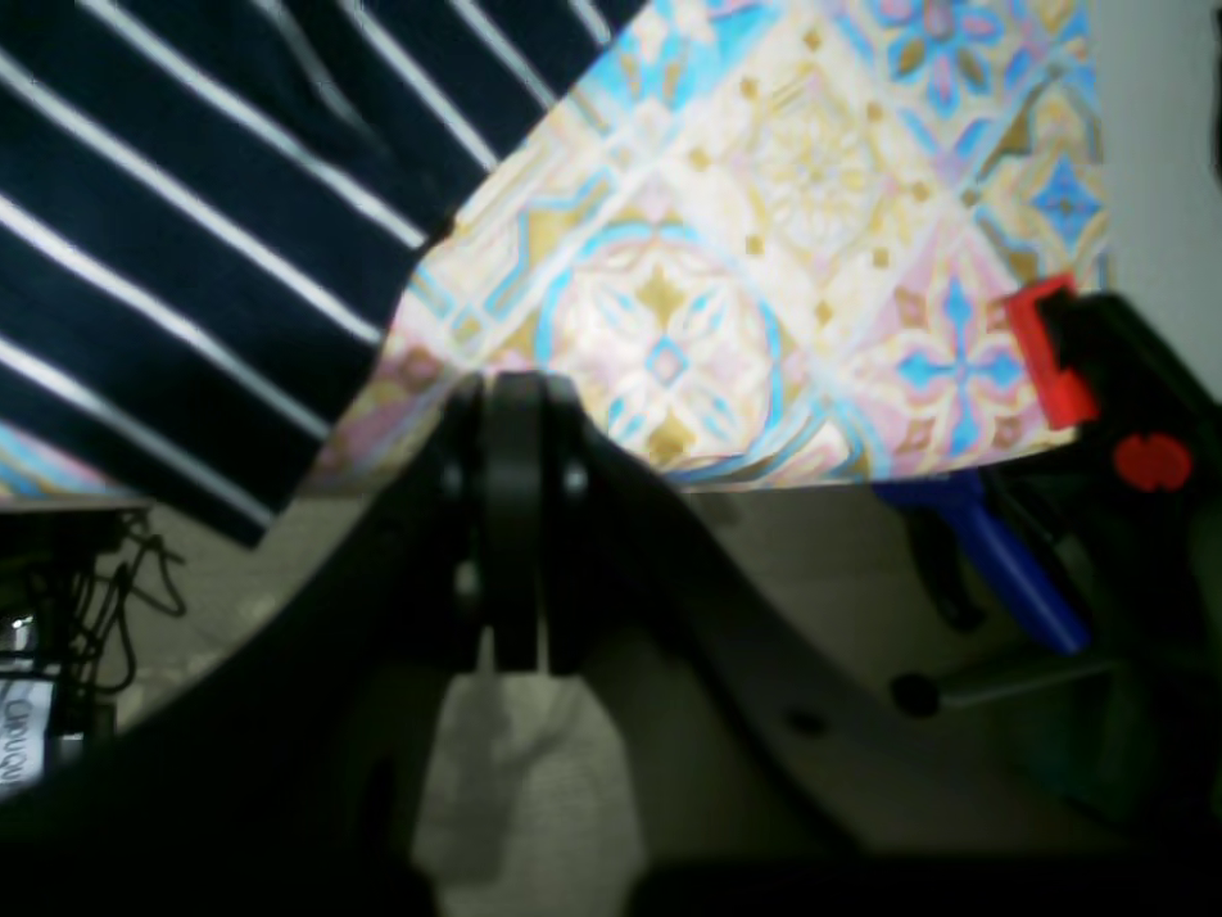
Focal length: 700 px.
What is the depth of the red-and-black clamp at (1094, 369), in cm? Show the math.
Physical span ~ 9.4 cm
Endpoints: (1021, 291), (1206, 489)
Span in pixels = sqrt((1206 - 1021)**2 + (489 - 291)**2) = 271 px
Distance from the camera = focal length * physical span / span in pixels = 700 * 9.4 / 271 = 24.3 cm
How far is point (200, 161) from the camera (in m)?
0.18
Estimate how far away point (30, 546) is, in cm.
71.6
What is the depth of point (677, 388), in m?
0.22
